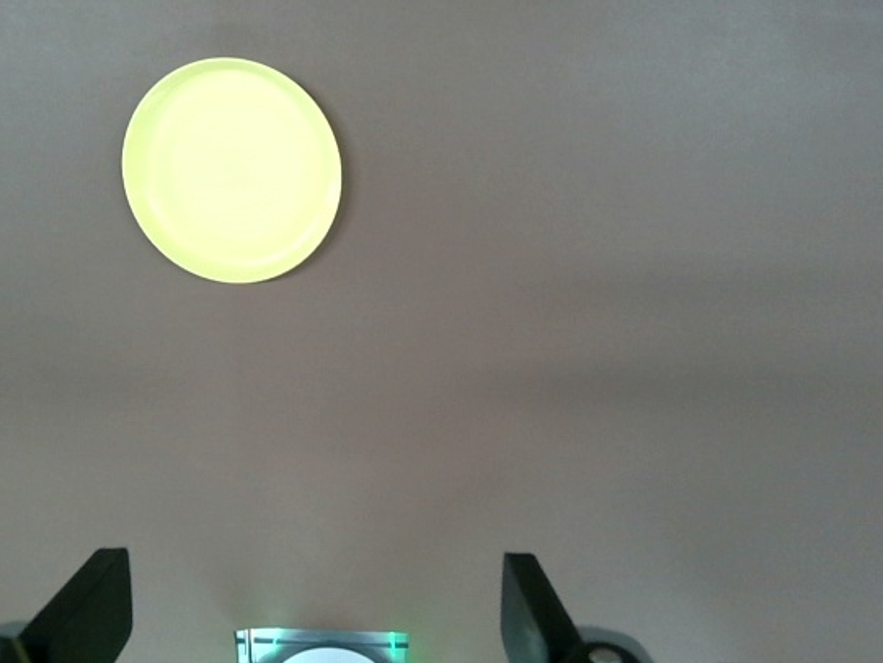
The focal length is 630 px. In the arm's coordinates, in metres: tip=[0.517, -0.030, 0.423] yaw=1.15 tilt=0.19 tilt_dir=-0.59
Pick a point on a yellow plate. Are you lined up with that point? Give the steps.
Yellow plate: at (232, 165)
Going straight down, the gripper lands at: (362, 263)
Offset right in the image ≈ -0.111 m
Offset up in the image ≈ 0.086 m
Image right, in the arm's axes = (cos(yaw), sin(yaw)) = (cos(1.15), sin(1.15)) = (0.408, 0.913)
Image up, in the arm's axes = (-sin(yaw), cos(yaw)) = (-0.913, 0.408)
Move = offset right · image right + offset up · image up = -0.111 · (0.408, 0.913) + 0.086 · (-0.913, 0.408) = (-0.124, -0.066) m
Goal = tip + move = (0.517, -0.030) + (-0.124, -0.066) = (0.393, -0.096) m
Distance to move = √((-0.124)² + (-0.066)²) = 0.140 m
Lined up (within 0.02 m)? 0.140 ≥ 0.02, so no
